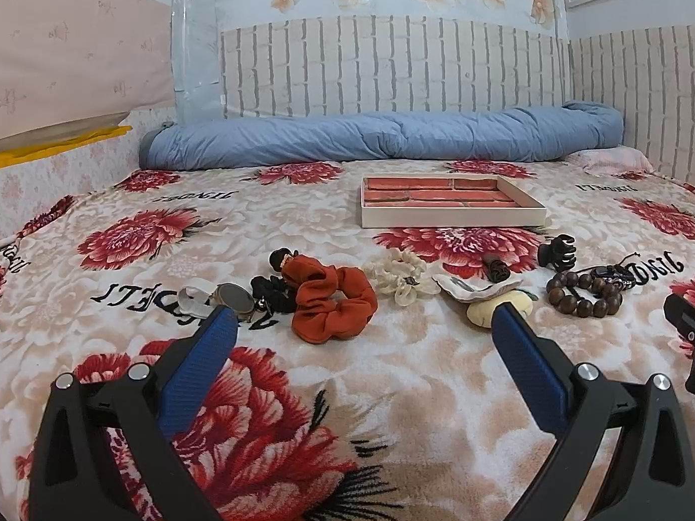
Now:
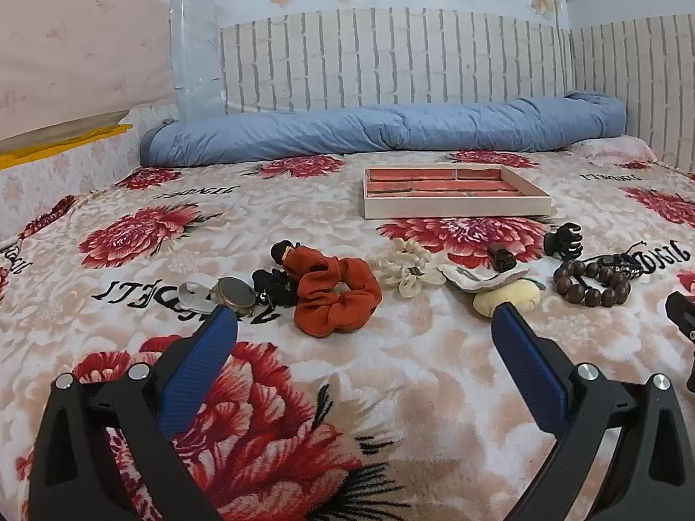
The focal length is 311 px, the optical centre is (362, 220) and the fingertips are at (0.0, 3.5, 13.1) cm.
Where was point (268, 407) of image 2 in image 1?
[266, 410]
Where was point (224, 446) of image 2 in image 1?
[223, 448]
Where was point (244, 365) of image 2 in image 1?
[243, 370]
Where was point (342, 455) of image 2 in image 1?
[338, 457]
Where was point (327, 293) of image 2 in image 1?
[324, 301]
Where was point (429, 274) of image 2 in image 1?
[424, 284]
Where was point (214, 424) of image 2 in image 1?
[213, 426]
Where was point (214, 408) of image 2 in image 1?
[213, 411]
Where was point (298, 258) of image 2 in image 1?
[297, 266]
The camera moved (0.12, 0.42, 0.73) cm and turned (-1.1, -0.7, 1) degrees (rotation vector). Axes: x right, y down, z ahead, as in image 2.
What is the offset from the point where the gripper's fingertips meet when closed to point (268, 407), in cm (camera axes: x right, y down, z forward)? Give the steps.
Match in image 1: (266, 410)
Lens distortion: too large to triangulate
Depth by eye ≈ 17.2 cm
Right of the camera ≈ -6.3 cm
Down from the camera ≈ 12.4 cm
From the fingertips = (right, down, depth) - fingertips = (-6.3, 12.4, 17.2) - (0.0, 3.5, 13.1) = (-6.3, 8.9, 4.1) cm
Would the fingertips close on that exact spot? no
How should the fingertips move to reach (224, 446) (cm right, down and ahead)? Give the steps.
Match in image 1: (223, 448)
Lens distortion: too large to triangulate
Depth by eye ≈ 13.6 cm
Right of the camera ≈ -8.4 cm
Down from the camera ≈ 13.6 cm
From the fingertips = (right, down, depth) - fingertips = (-8.4, 13.6, 13.6) - (0.0, 3.5, 13.1) = (-8.4, 10.1, 0.5) cm
Would the fingertips close on that exact spot? no
